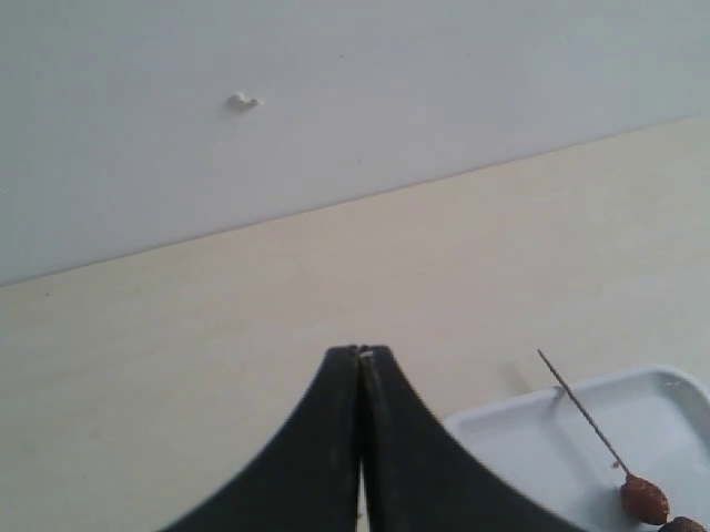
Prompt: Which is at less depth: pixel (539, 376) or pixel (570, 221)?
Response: The closer one is pixel (539, 376).

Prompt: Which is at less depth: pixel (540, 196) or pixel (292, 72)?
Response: The closer one is pixel (292, 72).

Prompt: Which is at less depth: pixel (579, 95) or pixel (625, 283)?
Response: The closer one is pixel (625, 283).

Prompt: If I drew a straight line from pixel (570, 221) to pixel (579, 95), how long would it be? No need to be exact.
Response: Somewhere around 0.12 metres.

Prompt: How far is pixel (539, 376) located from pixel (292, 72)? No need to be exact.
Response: Roughly 0.28 metres in a straight line.

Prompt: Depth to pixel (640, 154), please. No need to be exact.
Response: It's about 0.54 metres away.

